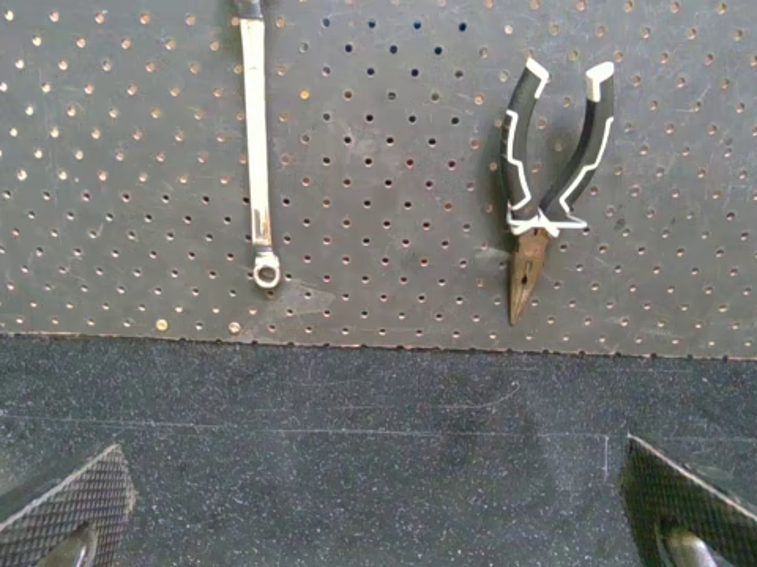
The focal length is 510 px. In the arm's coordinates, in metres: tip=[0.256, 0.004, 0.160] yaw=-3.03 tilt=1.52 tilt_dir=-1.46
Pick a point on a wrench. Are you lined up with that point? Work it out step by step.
Wrench: pixel (259, 229)
Where the gripper would land if lowered straight down: below the picture
Gap right in the picture ≈ -0.080 m
Gap up in the picture ≈ 0.235 m
Picture right, in the arm's axes = (cos(yaw), sin(yaw)) = (cos(-3.03), sin(-3.03)) = (-0.994, -0.111)
Picture up, in the arm's axes = (-sin(yaw), cos(yaw)) = (0.111, -0.994)
Move = gap right · picture right + gap up · picture up = -0.080 · (-0.994, -0.111) + 0.235 · (0.111, -0.994) = (0.106, -0.225) m
Target = tip + move = (0.256, 0.004) + (0.106, -0.225) = (0.362, -0.221) m
Length of the move = √(0.106² + (-0.225)²) = 0.249 m
Lined up (within 0.02 m)? 0.249 ≥ 0.02, so no
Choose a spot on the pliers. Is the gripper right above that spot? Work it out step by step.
Pliers: pixel (540, 218)
Where the gripper would land if lowered straight down: below the picture
Gap right in the picture ≈ 0.091 m
Gap up in the picture ≈ 0.218 m
Picture right, in the arm's axes = (cos(yaw), sin(yaw)) = (cos(-3.03), sin(-3.03)) = (-0.994, -0.111)
Picture up, in the arm's axes = (-sin(yaw), cos(yaw)) = (0.111, -0.994)
Move = gap right · picture right + gap up · picture up = 0.091 · (-0.994, -0.111) + 0.218 · (0.111, -0.994) = (-0.066, -0.227) m
Target = tip + move = (0.256, 0.004) + (-0.066, -0.227) = (0.190, -0.223) m
Length of the move = √((-0.066)² + (-0.227)²) = 0.236 m
Lined up (within 0.02 m)? 0.236 ≥ 0.02, so no
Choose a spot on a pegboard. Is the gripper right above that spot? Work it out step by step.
Pegboard: pixel (60, 159)
Where the gripper would land if lowered straight down: below the picture
Gap right in the picture ≈ -0.207 m
Gap up in the picture ≈ 0.239 m
Picture right, in the arm's axes = (cos(yaw), sin(yaw)) = (cos(-3.03), sin(-3.03)) = (-0.994, -0.111)
Picture up, in the arm's axes = (-sin(yaw), cos(yaw)) = (0.111, -0.994)
Move = gap right · picture right + gap up · picture up = -0.207 · (-0.994, -0.111) + 0.239 · (0.111, -0.994) = (0.232, -0.215) m
Target = tip + move = (0.256, 0.004) + (0.232, -0.215) = (0.488, -0.211) m
Length of the move = √(0.232² + (-0.215)²) = 0.316 m
Lined up (within 0.02 m)? 0.316 ≥ 0.02, so no
